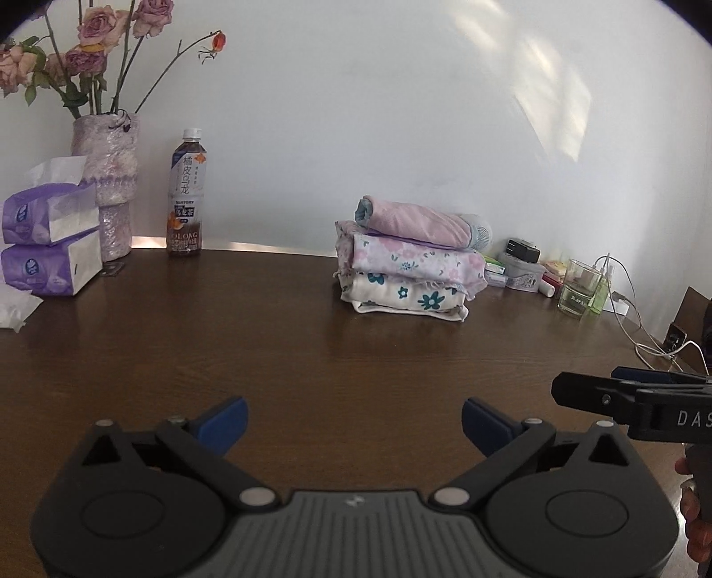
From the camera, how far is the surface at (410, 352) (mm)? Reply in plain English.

The estimated depth of the surface at (410, 352) from the camera is 350 mm.

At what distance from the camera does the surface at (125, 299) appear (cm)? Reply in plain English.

The distance from the camera to the surface at (125, 299) is 33.5 cm.

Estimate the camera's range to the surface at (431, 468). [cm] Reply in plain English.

Seen from the camera, the surface at (431, 468) lies at a depth of 21.3 cm.

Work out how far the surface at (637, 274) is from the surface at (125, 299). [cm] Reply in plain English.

The Euclidean distance from the surface at (637, 274) to the surface at (125, 299) measures 140.1 cm.

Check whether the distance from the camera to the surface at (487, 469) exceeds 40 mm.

yes

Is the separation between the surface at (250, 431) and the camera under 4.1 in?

no

